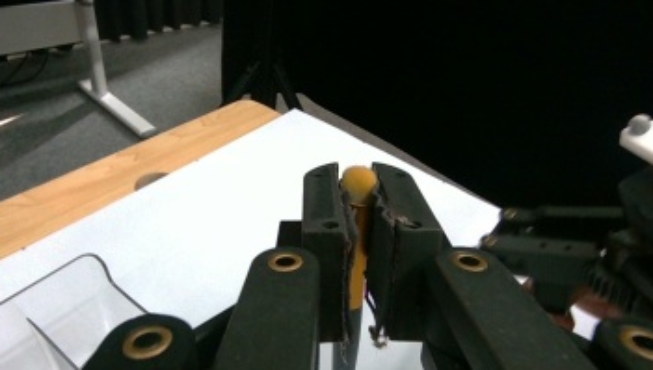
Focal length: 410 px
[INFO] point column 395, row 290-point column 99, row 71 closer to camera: point column 395, row 290
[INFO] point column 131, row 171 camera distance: 48.5 cm
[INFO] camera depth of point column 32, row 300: 22.0 cm
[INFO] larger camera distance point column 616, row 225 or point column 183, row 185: point column 183, row 185
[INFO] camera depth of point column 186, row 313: 33.2 cm
